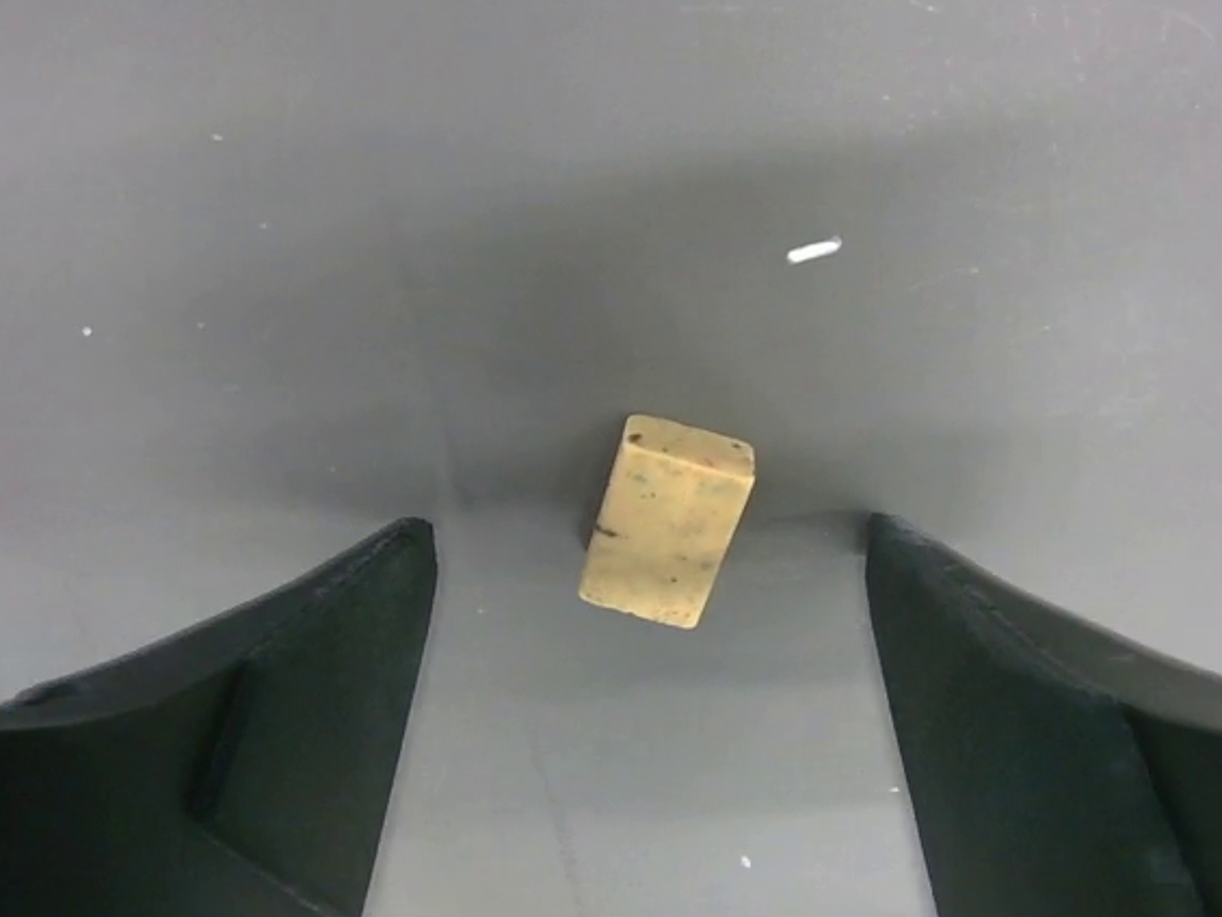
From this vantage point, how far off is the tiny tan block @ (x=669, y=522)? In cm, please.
13.9 centimeters, roughly.

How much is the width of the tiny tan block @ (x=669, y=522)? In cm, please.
It measures about 2.2 centimeters.

